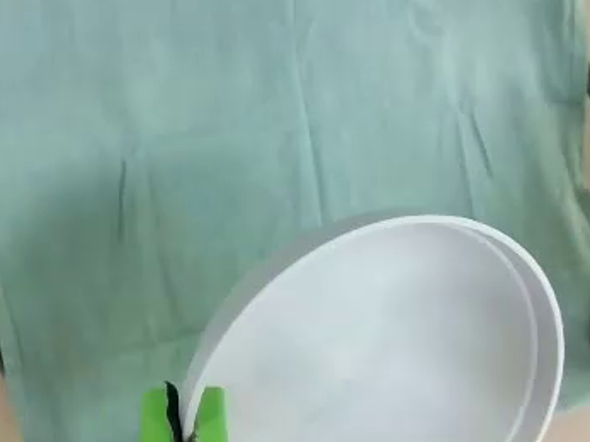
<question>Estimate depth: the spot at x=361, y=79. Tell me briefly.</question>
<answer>Estimated at 35.9 centimetres.</answer>
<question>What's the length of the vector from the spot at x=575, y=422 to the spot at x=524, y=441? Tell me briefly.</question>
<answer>It comes to 33.2 centimetres.</answer>
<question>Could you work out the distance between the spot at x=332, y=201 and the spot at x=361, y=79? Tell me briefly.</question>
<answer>Straight line: 7.5 centimetres.</answer>
